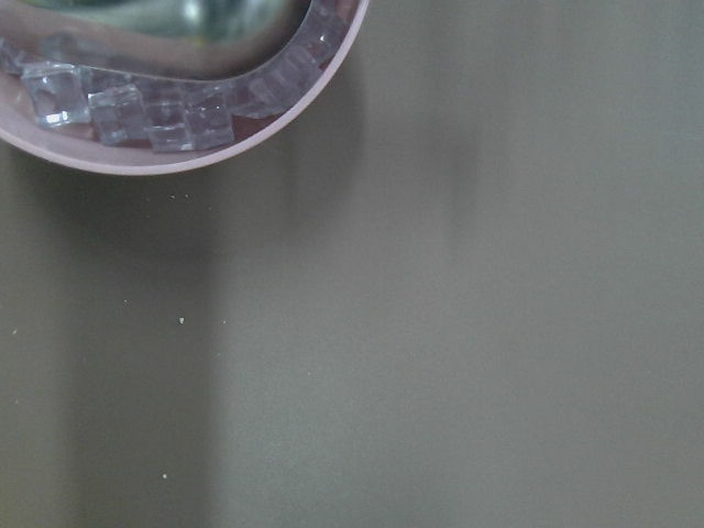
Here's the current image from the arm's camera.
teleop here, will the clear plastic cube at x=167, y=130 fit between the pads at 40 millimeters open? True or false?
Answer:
true
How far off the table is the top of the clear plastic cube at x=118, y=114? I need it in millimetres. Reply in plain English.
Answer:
Its top is 56 millimeters up.
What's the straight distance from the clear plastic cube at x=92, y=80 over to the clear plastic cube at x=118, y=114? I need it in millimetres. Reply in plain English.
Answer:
Around 18 millimeters, point to point.
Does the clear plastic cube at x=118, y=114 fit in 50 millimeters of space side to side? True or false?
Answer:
true
